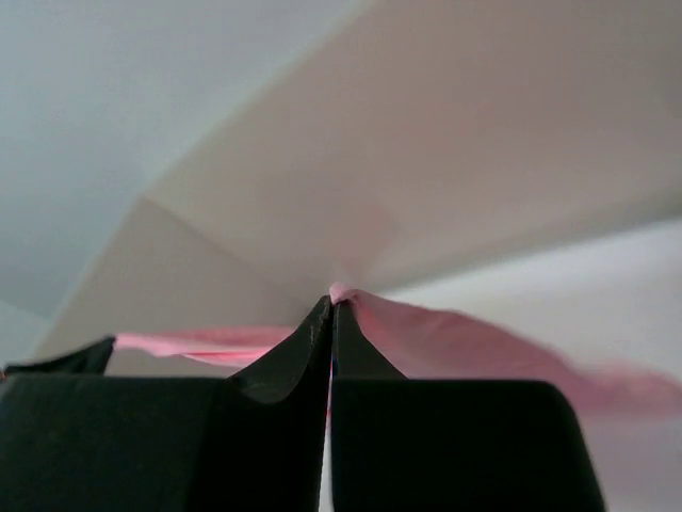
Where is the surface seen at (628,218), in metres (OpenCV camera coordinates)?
(0.476, -0.060, 0.709)

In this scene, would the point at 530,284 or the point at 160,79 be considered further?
the point at 530,284

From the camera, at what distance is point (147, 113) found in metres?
0.727

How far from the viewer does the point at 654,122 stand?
56.3cm

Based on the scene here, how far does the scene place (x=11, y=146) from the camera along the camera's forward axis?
33.61 inches

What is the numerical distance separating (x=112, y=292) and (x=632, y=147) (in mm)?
938

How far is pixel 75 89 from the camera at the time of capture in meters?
0.710

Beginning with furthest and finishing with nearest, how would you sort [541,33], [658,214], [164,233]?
[164,233] → [658,214] → [541,33]

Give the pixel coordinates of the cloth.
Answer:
(426,325)

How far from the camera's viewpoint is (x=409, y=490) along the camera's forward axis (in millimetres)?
29

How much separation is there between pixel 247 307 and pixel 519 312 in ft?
2.099

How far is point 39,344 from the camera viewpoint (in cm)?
72.4

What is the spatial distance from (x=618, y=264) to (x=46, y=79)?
3.303ft

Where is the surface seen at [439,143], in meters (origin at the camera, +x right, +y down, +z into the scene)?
(0.139, -0.171, 0.653)

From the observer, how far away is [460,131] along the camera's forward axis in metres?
0.628

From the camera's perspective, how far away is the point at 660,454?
0.499 meters

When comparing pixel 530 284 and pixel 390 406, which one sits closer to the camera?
pixel 390 406

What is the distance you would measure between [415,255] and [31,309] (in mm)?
1523
